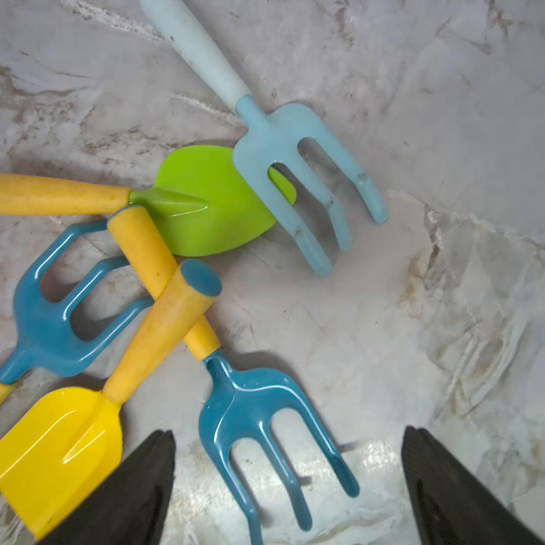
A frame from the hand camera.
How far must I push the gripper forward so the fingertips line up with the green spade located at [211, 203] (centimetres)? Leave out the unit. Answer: 14.2
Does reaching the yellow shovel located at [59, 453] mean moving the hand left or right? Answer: left
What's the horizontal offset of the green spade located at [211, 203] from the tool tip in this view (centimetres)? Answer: 5.5 to the left
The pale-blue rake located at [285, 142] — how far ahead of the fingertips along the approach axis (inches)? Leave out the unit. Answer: 5.9
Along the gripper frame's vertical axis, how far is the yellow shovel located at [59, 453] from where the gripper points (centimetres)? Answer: 10.7 down
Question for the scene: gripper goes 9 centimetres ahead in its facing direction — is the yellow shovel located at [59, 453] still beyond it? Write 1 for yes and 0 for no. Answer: 0
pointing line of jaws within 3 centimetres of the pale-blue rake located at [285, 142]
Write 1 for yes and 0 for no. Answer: 0
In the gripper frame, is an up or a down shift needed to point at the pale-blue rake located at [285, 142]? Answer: up
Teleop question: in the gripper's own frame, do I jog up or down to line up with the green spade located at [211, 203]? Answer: up
